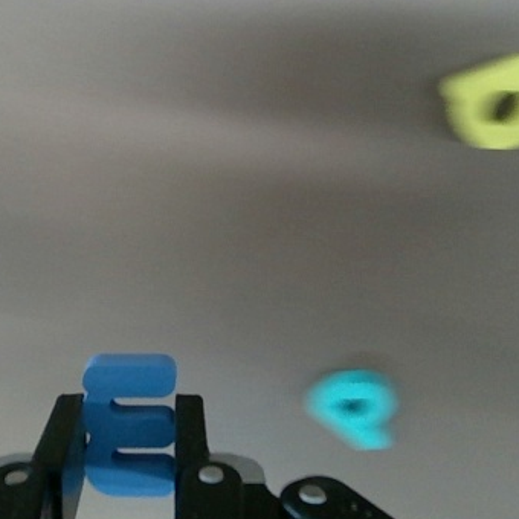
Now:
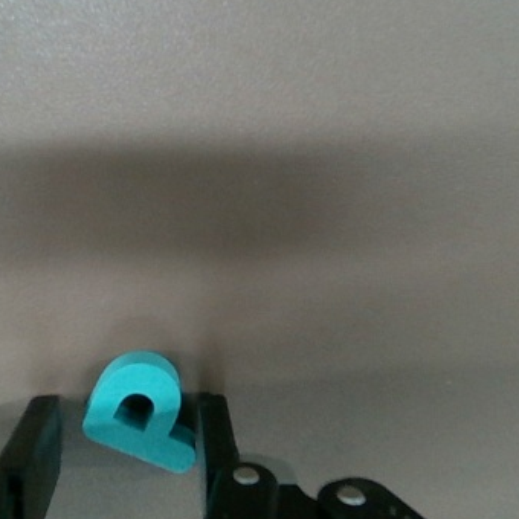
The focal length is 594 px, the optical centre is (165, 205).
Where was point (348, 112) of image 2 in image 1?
out of view
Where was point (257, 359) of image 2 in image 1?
[441, 397]
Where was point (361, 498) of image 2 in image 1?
on the gripper
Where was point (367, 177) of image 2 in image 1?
out of view
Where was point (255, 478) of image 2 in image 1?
on the gripper
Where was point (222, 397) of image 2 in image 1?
on the gripper
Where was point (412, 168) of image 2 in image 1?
out of view
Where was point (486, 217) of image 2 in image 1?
out of view
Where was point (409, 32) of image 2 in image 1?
out of view
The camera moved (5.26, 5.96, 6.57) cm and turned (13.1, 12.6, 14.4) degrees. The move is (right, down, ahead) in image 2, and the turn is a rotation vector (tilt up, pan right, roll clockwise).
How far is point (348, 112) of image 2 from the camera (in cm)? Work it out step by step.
In image 1: out of view, so can't triangulate
Depth ≈ 14.3 cm
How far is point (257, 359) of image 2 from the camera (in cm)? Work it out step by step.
In image 1: (441, 397)
Lens distortion: small
With the camera's turn undone = (441, 397) rotated by (-13.1, -12.6, -14.4) degrees = (367, 474)
Parallax in y = 474 − 359 = 115 px
Pixels from centre = 474 − 205 = 269 px
Depth = (focal length × move down − pixels from centre × move ahead) / parallax = (594 × 5.96 − 269 × 6.57) / 115 = (3540.24 − 1767.33) / 115 = 1772.91 / 115 = 15.4 cm
